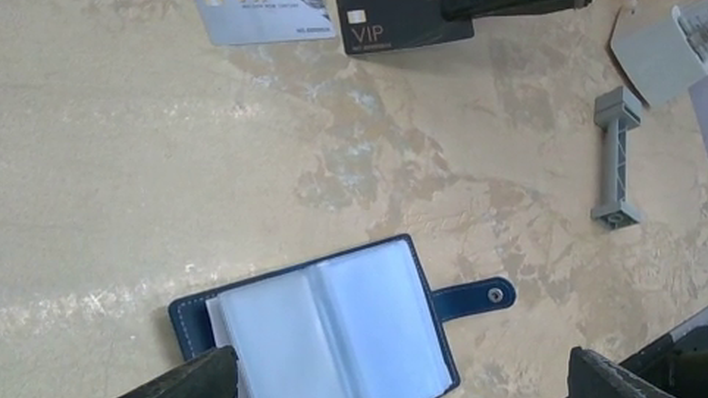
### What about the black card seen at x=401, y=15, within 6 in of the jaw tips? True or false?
False.

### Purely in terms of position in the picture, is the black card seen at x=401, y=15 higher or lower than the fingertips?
Higher.

